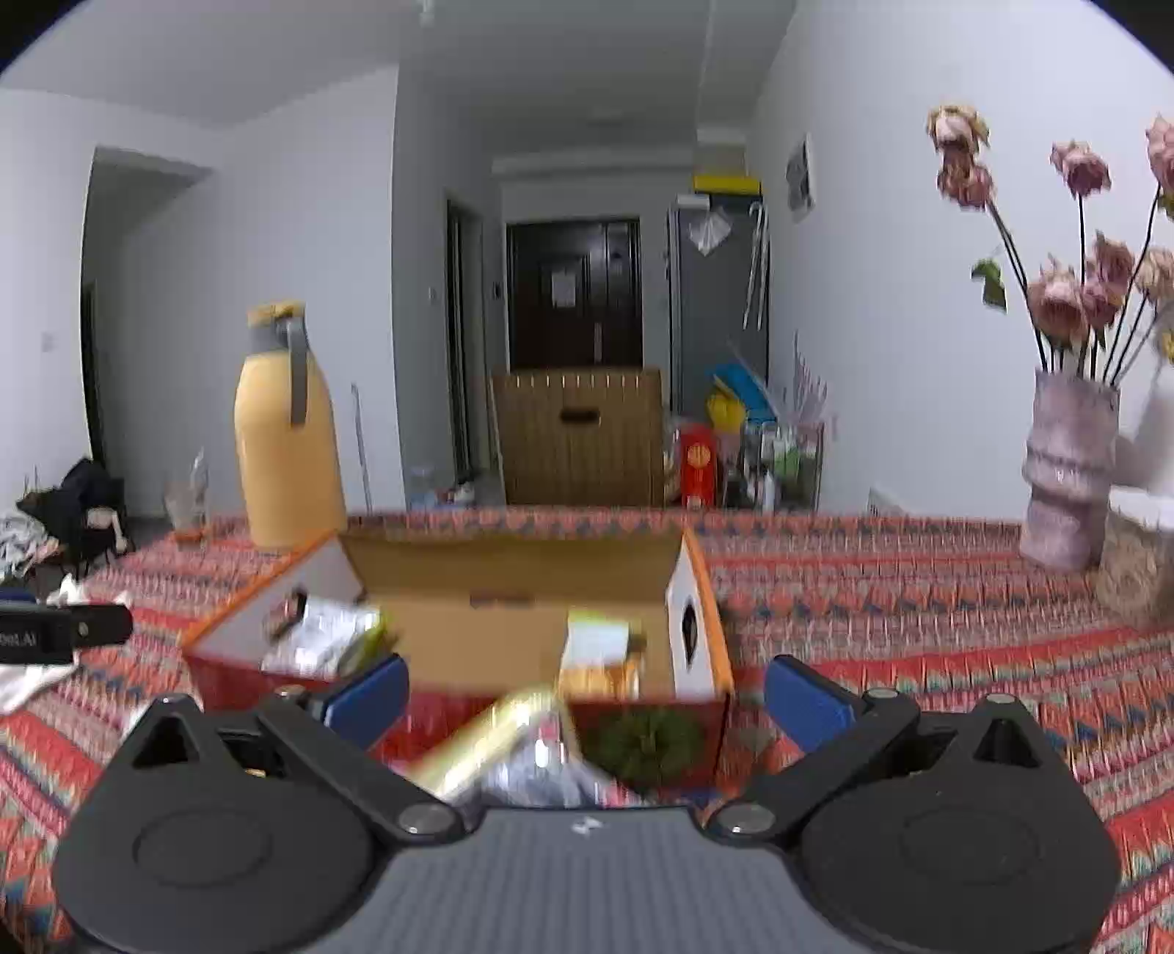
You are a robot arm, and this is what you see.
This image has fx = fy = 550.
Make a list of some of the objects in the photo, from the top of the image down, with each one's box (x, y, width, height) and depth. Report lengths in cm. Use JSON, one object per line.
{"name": "dried pink rose", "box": [938, 155, 57, 55], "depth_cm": 38.6}
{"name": "gray refrigerator", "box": [668, 195, 101, 227], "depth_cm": 281.2}
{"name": "black door", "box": [508, 220, 134, 150], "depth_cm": 453.1}
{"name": "yellow thermos jug", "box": [234, 302, 112, 247], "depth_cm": 58.7}
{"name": "cardboard box", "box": [493, 368, 171, 139], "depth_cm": 122.9}
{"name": "red box", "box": [680, 425, 37, 84], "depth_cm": 196.8}
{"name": "cardboard box", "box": [183, 528, 549, 258], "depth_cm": 45.2}
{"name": "shiny snack package", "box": [260, 597, 125, 83], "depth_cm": 34.7}
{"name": "shiny snack package", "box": [402, 688, 241, 137], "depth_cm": 20.7}

